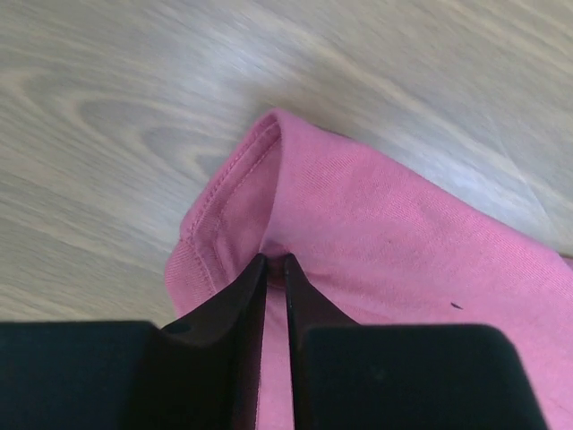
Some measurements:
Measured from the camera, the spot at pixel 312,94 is 13.7 centimetres away.
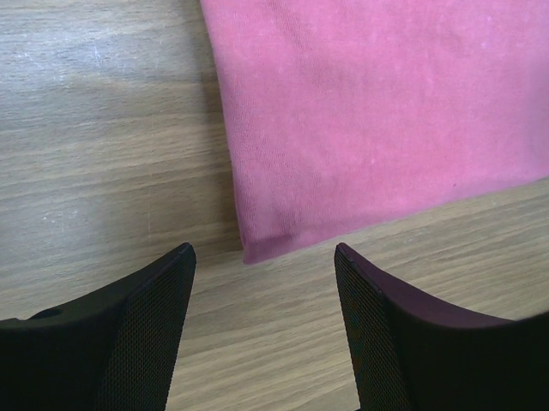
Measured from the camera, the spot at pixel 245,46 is 13.9 centimetres away.
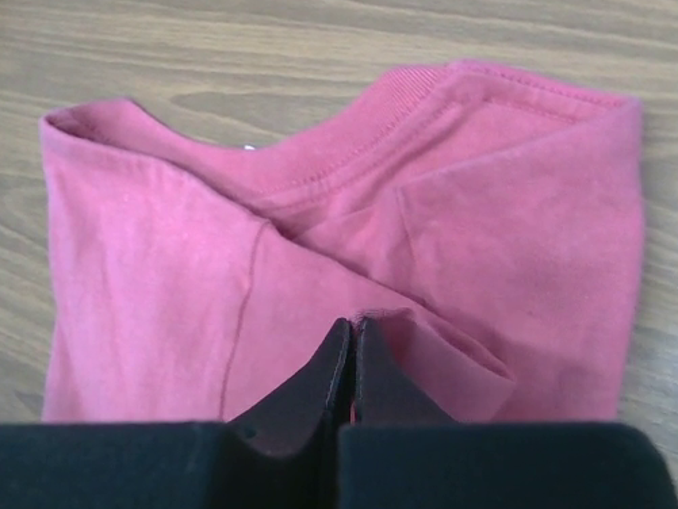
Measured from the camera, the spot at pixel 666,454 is 14.3 centimetres away.
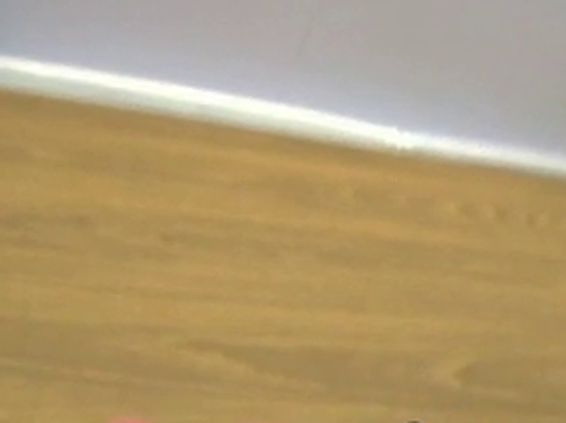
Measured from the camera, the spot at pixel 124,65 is 68.1 centimetres away.
